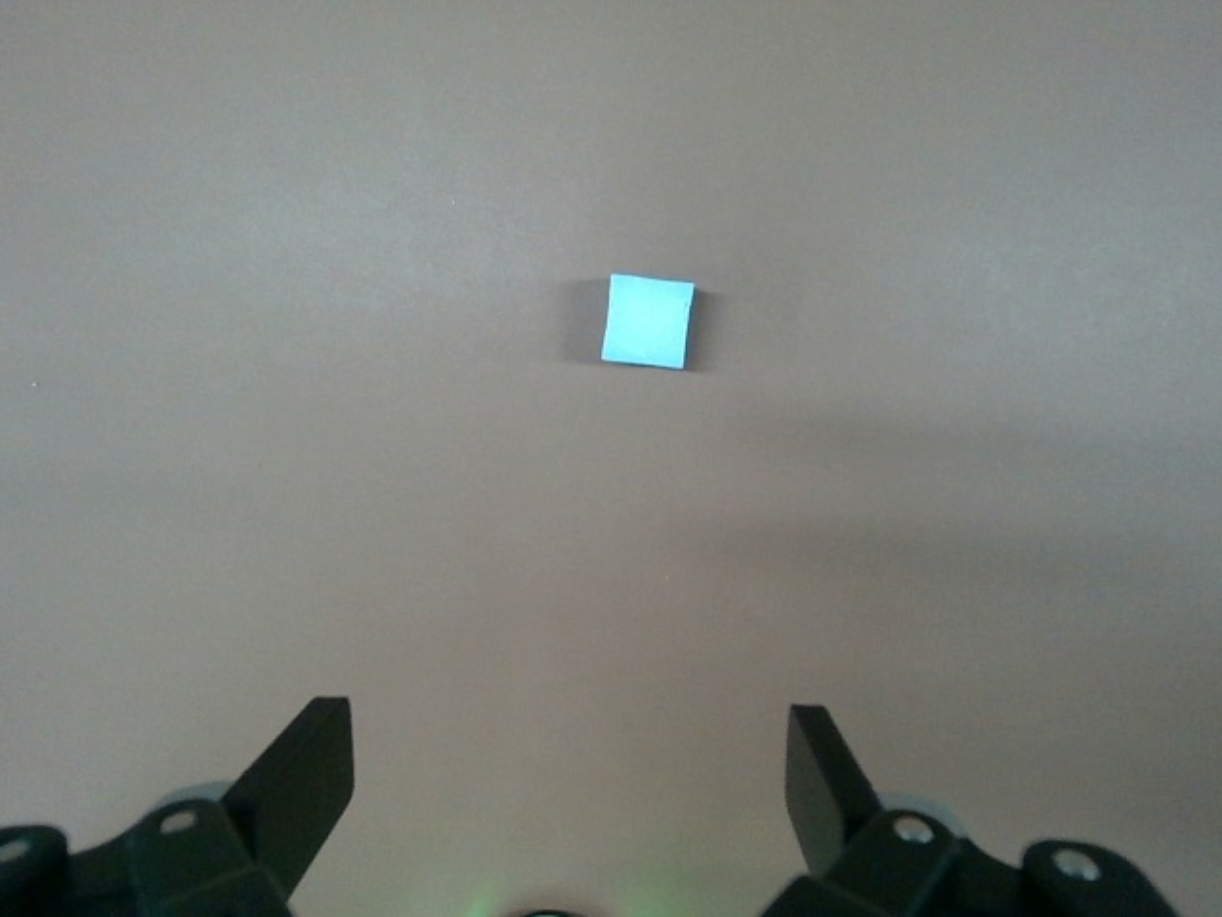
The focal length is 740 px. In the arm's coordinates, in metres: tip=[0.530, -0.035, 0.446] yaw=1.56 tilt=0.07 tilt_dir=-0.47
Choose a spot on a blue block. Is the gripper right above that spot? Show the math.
Blue block: at (652, 310)
Going straight down, the gripper lands at: (622, 458)
Error right in the picture ≈ 0.026 m
Error up in the picture ≈ 0.115 m
Picture right, in the arm's axes = (cos(yaw), sin(yaw)) = (cos(1.56), sin(1.56)) = (0.011, 1.000)
Picture up, in the arm's axes = (-sin(yaw), cos(yaw)) = (-1.000, 0.011)
Move = error right × picture right + error up × picture up = 0.026 × (0.011, 1.000) + 0.115 × (-1.000, 0.011) = (-0.115, 0.027) m
Goal = tip + move = (0.530, -0.035) + (-0.115, 0.027) = (0.415, -0.008) m
Distance to move = √((-0.115)² + 0.027²) = 0.118 m
Lined up (within 0.02 m)? 0.118 ≥ 0.02, so no
